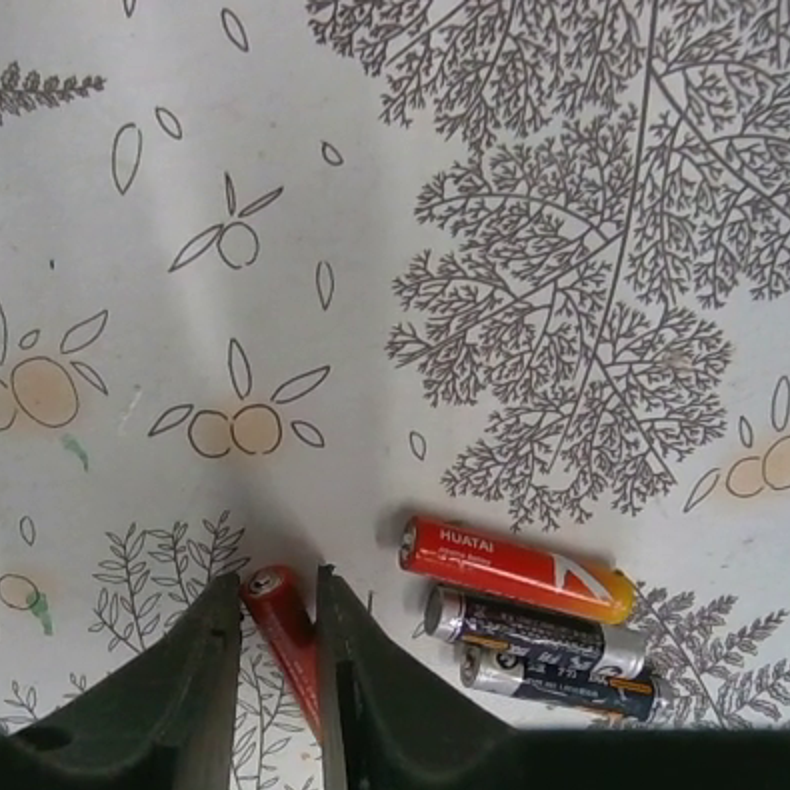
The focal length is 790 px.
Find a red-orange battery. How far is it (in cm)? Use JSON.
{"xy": [469, 559], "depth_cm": 13.9}
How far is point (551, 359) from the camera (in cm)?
13.1
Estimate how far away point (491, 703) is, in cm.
16.7
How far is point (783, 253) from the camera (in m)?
0.123
